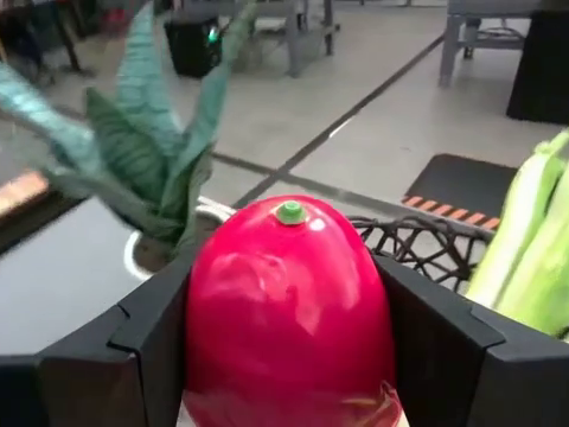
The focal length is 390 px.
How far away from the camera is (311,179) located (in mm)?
1951

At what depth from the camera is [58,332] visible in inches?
13.33

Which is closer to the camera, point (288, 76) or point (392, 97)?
point (392, 97)

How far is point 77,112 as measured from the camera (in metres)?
2.858

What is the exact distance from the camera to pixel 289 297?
3.03 inches

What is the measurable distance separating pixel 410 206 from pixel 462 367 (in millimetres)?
1741

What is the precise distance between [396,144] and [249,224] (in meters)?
2.182

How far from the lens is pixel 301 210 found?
89 millimetres

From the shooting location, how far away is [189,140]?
0.251 metres

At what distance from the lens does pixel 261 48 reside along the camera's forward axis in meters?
3.452

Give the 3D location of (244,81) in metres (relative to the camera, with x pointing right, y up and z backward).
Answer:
(-0.329, 1.084, -3.140)

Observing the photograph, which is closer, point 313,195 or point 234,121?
point 313,195

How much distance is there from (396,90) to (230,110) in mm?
1149

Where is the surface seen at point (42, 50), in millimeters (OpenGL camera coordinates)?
(-2402, 1619, -3611)

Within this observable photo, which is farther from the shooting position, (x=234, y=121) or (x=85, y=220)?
(x=234, y=121)

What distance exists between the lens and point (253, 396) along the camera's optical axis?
77 millimetres

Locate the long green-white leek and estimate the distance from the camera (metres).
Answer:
(554,225), 0.189 metres

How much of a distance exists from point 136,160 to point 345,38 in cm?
393.2
